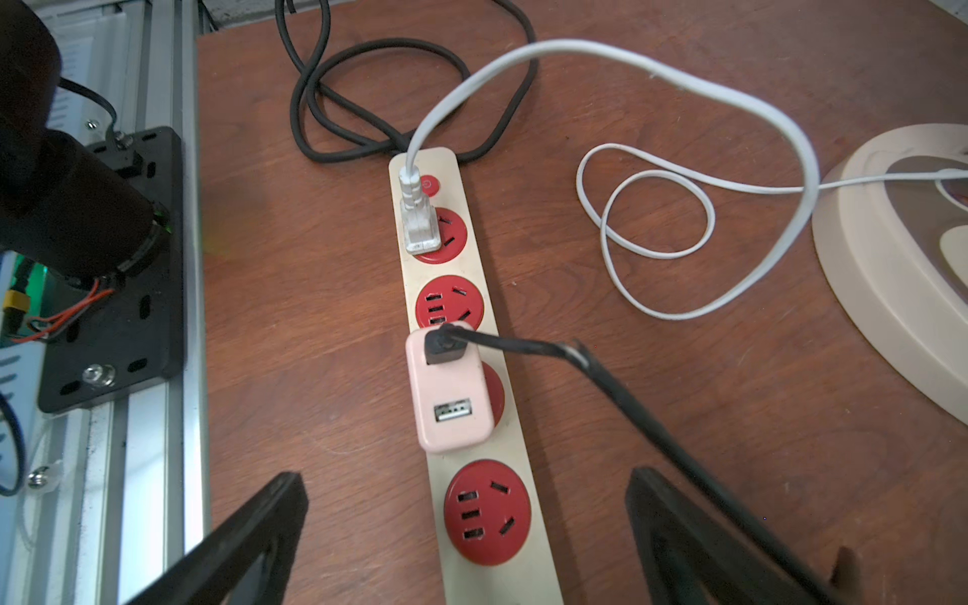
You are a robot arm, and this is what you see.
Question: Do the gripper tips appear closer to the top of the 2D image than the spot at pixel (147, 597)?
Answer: Yes.

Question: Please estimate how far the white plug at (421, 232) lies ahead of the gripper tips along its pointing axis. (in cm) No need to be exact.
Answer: Roughly 11 cm.

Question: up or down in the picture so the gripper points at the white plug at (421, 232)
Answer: Up.

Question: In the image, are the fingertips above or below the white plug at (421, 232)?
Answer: Below.

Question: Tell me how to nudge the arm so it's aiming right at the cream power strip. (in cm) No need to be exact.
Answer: Right: 1 cm, down: 5 cm.

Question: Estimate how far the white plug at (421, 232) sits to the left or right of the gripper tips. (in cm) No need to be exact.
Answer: Left: 3 cm.

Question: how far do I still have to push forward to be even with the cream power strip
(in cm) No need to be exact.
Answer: Roughly 2 cm.

